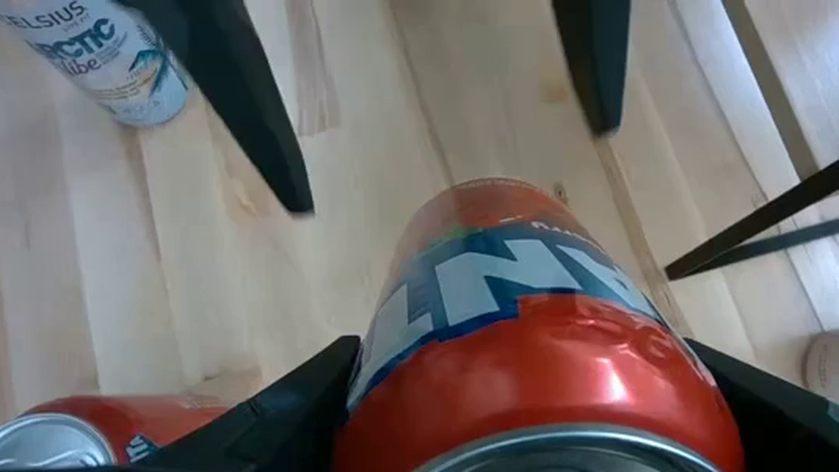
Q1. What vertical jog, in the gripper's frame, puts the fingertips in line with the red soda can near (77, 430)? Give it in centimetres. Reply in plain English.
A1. The gripper's vertical error to the red soda can near (77, 430), expressed in its own frame, is 6.0 cm down.

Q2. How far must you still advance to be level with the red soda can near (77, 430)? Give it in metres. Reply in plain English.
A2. Measured along the approach axis, the fingertips are short of the red soda can near (77, 430) by 0.055 m.

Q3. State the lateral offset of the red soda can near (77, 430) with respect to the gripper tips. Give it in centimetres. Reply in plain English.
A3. Measured left/right from the fingertips, the red soda can near (77, 430) sits 15.7 cm to the left.

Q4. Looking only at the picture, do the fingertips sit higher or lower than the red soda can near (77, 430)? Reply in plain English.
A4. In the picture, the fingertips appear higher than the red soda can near (77, 430).

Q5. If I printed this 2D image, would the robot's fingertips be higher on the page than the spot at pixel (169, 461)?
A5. Yes.

